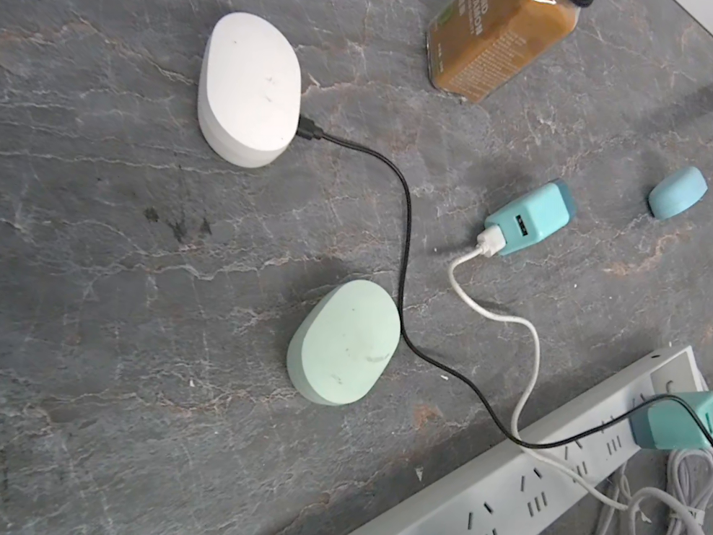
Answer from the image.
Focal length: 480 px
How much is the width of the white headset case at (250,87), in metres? 0.042 m.
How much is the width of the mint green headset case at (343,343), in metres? 0.042 m.
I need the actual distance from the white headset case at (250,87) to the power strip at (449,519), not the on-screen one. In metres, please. 0.203 m.
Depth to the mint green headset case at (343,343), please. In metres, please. 0.215 m.
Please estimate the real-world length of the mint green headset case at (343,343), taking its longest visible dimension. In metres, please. 0.060 m.
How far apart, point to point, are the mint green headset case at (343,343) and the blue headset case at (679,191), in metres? 0.364 m.
